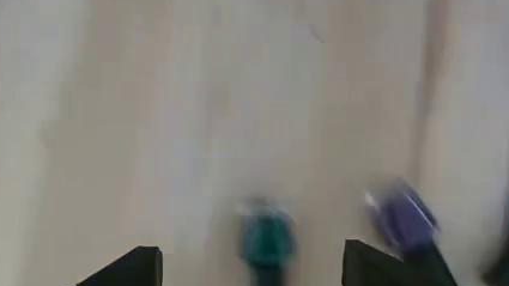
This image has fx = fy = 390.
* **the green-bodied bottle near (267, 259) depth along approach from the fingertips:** 7.1cm
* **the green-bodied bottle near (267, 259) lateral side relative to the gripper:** Right
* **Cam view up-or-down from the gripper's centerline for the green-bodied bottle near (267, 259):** Down
